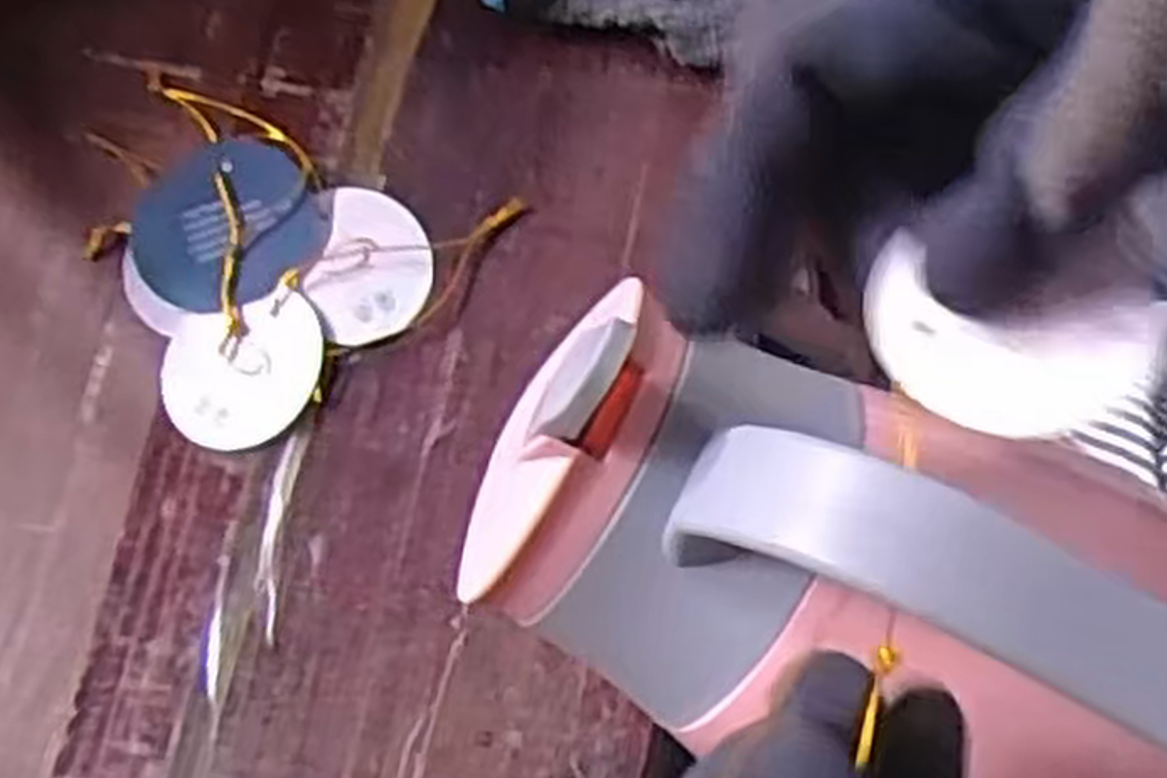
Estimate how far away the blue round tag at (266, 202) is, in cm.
40.6
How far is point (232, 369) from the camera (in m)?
0.391
